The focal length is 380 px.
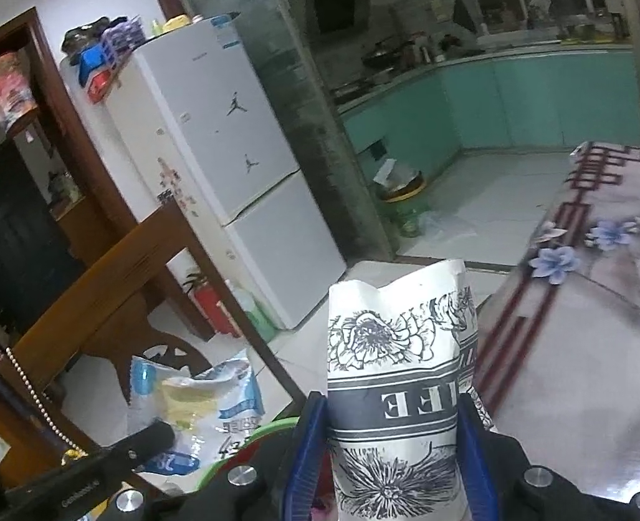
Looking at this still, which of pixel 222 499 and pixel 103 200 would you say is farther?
pixel 103 200

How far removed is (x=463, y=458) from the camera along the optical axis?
87mm

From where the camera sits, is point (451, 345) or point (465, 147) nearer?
point (451, 345)

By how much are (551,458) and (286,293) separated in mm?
1598

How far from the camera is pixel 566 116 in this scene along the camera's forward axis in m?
2.031

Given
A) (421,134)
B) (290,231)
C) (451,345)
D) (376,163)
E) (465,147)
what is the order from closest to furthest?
(451,345), (290,231), (376,163), (421,134), (465,147)

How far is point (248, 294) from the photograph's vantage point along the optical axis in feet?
5.829

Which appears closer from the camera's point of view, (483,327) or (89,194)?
(483,327)

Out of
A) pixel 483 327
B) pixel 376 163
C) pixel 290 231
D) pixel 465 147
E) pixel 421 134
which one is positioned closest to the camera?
pixel 483 327

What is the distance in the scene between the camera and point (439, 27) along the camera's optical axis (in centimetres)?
268.2

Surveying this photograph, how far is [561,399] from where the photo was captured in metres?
0.237

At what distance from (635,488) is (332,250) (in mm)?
1817

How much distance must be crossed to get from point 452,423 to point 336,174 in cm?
180.6

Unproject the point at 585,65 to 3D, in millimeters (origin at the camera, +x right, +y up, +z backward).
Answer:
(1541, 1296, -1728)

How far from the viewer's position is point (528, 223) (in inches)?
66.60

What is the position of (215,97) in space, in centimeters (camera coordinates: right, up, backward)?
(-44.3, 66.3, -142.6)

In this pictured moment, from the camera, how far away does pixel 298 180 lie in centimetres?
176.7

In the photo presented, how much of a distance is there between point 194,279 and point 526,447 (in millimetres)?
1932

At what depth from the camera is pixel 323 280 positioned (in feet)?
6.293

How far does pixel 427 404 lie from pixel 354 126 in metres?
2.007

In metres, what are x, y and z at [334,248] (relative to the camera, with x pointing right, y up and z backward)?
(0.075, 0.063, -1.957)

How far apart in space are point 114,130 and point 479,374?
1941 millimetres

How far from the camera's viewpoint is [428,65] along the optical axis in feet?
8.153
